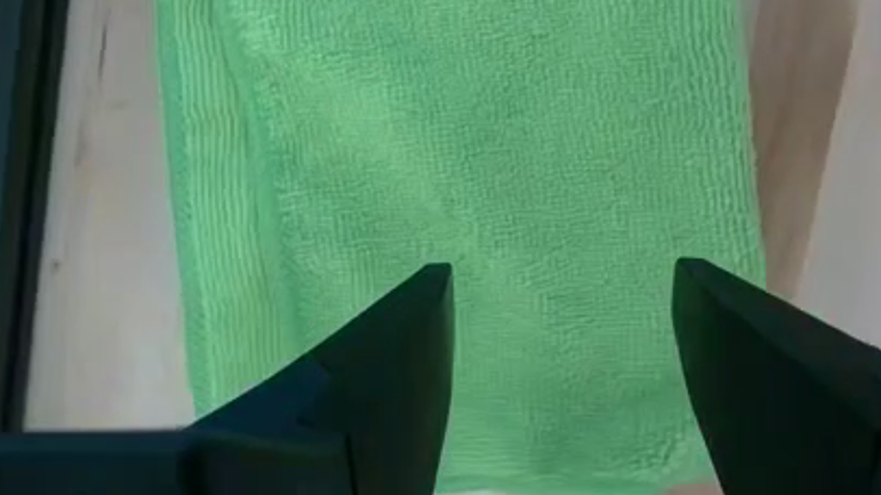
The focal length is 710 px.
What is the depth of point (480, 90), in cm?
18.7
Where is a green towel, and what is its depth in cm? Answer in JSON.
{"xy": [448, 57], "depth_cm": 18.7}
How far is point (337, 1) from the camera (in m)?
0.186
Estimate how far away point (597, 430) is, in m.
0.183
